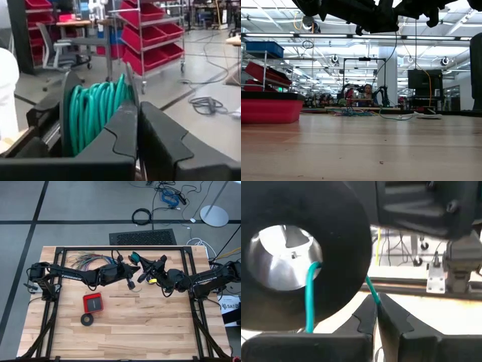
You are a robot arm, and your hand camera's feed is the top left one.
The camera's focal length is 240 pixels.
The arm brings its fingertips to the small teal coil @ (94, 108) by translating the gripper 2.1 centimeters left, 0.0 centimeters up and 0.0 centimeters forward.
